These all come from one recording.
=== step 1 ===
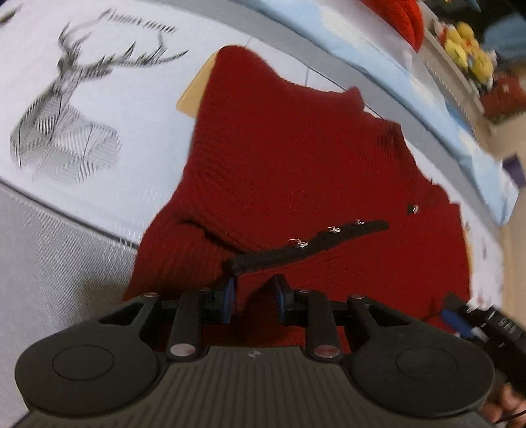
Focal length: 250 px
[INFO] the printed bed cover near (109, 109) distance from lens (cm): 17.4
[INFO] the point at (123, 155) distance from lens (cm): 17.1
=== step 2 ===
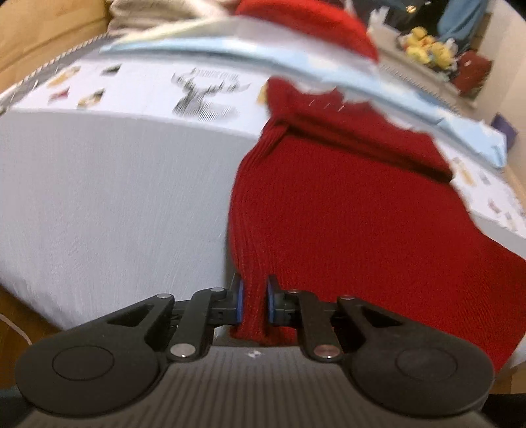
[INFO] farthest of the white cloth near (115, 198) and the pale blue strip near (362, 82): pale blue strip
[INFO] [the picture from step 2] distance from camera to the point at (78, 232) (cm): 22.7
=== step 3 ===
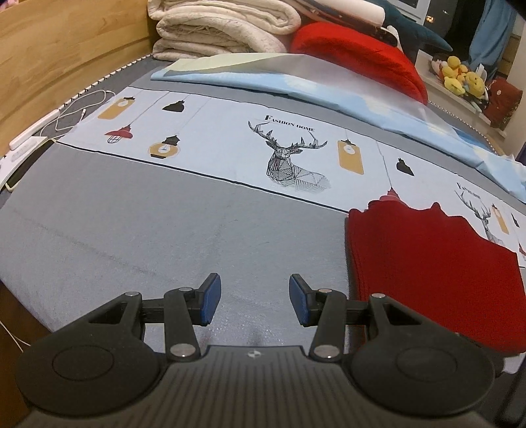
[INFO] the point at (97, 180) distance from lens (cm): 37.8
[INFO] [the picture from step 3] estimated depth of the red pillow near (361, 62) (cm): 66.8
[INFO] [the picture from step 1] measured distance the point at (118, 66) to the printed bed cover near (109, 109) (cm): 6.2
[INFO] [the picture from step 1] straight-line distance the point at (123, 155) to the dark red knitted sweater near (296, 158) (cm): 14.6
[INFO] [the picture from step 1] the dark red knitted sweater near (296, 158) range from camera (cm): 20.9
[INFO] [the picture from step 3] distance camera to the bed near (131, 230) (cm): 32.9
